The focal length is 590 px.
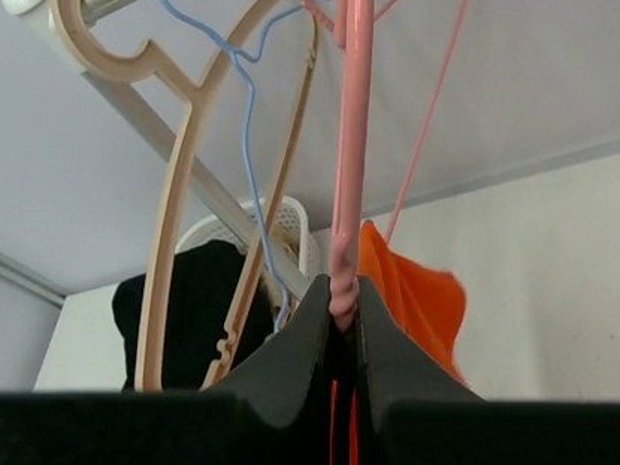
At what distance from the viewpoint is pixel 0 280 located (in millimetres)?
1071

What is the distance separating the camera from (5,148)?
0.810m

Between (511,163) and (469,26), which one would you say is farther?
(511,163)

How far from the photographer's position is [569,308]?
0.623m

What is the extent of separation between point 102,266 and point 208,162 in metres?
0.373

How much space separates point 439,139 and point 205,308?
0.355 meters

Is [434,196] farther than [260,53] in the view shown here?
Yes

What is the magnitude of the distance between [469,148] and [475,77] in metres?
0.118

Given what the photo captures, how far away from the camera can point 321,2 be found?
1.890ft

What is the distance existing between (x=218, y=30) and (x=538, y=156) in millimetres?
427

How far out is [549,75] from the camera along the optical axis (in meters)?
0.635

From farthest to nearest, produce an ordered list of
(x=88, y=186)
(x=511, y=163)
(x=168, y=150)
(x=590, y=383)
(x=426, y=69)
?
(x=88, y=186), (x=511, y=163), (x=426, y=69), (x=590, y=383), (x=168, y=150)

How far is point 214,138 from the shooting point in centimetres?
76.2

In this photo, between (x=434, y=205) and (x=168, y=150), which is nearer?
(x=168, y=150)

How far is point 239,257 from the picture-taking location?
0.720 metres

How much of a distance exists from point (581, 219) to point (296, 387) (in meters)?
0.674

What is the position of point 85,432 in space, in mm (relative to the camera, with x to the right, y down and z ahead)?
(-13, 11, 34)

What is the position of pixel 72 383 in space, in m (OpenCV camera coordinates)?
(-0.389, 0.247, 0.995)

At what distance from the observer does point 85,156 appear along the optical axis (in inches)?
31.94

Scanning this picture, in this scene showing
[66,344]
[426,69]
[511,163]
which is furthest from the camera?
[66,344]

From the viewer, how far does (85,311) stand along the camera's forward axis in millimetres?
1083

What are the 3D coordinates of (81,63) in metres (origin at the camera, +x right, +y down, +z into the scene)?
(-0.135, -0.101, 0.353)

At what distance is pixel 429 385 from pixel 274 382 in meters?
0.022
